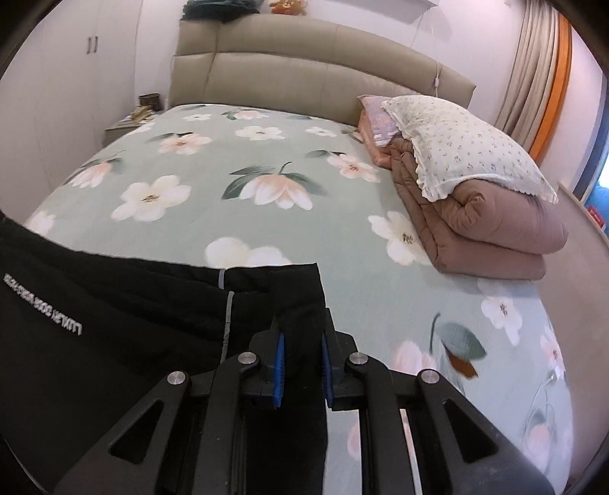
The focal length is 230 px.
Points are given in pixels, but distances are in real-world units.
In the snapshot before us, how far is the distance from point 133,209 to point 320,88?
1.148 m

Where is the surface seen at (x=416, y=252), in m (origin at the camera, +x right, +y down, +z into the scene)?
(0.253, -0.001, 0.483)

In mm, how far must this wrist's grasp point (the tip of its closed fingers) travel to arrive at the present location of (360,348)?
209

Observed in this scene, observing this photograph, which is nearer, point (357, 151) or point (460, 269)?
point (460, 269)

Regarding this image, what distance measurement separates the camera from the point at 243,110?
3.377ft

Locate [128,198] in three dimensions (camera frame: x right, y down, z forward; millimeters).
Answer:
(-398, -122, 408)

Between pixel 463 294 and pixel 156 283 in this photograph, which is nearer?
pixel 156 283

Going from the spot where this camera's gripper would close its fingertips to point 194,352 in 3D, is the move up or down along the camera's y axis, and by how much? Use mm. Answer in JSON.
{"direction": "down", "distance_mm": 71}

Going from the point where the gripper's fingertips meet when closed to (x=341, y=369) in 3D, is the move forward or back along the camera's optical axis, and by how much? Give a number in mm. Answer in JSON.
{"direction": "back", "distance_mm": 56}

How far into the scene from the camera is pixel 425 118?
1.981ft

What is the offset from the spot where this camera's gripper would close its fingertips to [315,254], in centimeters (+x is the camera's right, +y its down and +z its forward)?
(1.9, -3.4, 28.1)

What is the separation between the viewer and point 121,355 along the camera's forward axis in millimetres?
187

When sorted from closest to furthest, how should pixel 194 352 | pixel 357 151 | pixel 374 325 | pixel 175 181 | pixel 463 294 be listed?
pixel 194 352 → pixel 374 325 → pixel 463 294 → pixel 175 181 → pixel 357 151

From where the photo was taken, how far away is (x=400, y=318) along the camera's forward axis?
0.346m

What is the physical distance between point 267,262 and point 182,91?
1368 mm

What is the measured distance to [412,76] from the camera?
98.7cm

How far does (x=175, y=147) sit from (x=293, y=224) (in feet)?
1.665

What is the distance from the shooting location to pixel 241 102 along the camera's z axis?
1.097m

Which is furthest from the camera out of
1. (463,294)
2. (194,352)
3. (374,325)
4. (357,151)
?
(357,151)

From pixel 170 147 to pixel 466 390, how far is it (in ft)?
3.157

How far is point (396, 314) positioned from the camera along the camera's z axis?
1.154 ft

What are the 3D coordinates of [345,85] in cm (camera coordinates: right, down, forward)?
(23.0, -93.3, 104.2)

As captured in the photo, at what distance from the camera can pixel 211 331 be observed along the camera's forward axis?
0.231 m

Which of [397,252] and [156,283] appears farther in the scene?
[397,252]

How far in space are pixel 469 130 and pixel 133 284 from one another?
808 mm

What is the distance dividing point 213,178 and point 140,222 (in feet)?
0.714

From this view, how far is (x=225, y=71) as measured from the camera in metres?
0.969
